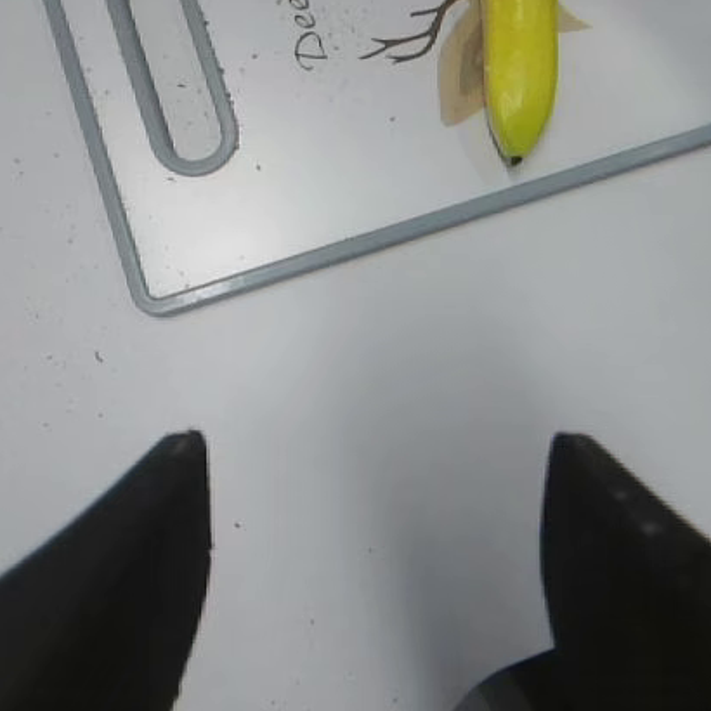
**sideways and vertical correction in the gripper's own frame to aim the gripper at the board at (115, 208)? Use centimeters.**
left by 11.4 cm, down by 3.5 cm

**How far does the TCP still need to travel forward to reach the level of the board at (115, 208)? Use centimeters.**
26.5 cm

